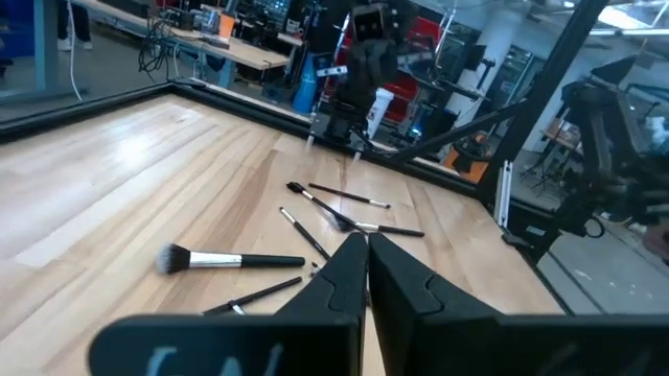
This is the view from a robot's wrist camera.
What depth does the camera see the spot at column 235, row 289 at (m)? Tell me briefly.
Approximately 0.30m.

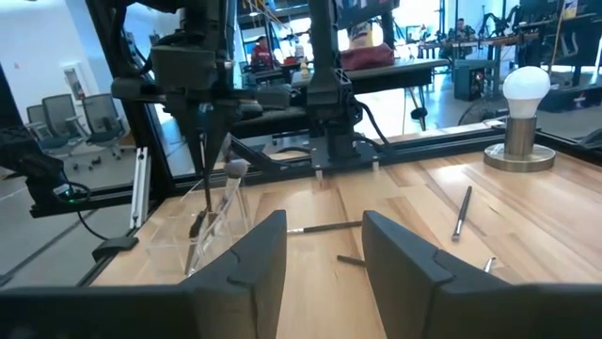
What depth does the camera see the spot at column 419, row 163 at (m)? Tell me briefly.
Approximately 0.57m.

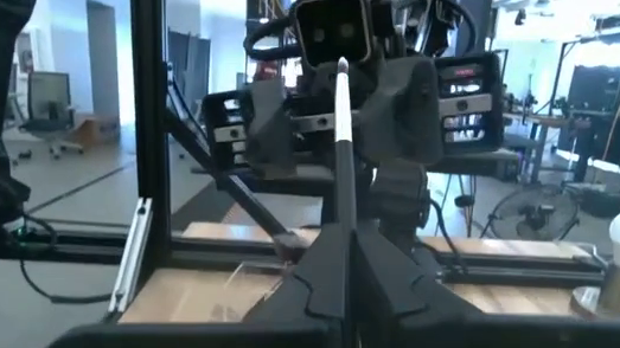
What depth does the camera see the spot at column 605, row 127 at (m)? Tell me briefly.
Approximately 3.81m.

